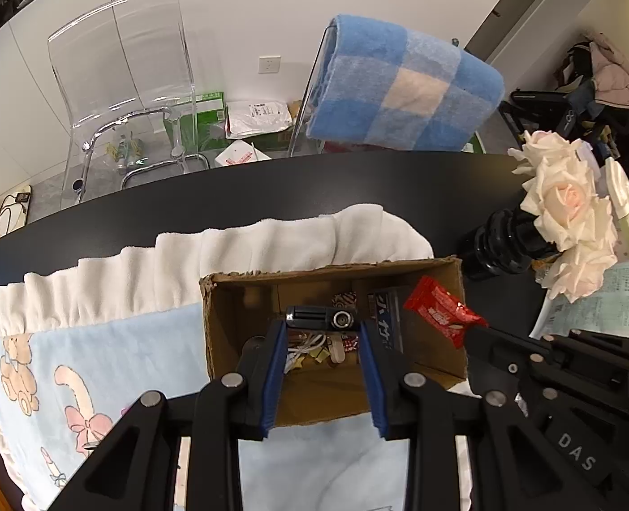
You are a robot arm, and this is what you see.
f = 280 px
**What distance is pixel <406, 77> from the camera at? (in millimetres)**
I'd estimate 413 millimetres.

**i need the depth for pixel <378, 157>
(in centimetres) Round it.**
The camera is 38 centimetres from pixel <378, 157>.

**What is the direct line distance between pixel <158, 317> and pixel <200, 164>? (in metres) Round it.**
0.83 metres

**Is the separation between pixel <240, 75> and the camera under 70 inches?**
yes

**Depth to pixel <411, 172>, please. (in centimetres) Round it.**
It's 38 centimetres away.

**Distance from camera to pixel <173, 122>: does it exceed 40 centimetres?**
yes

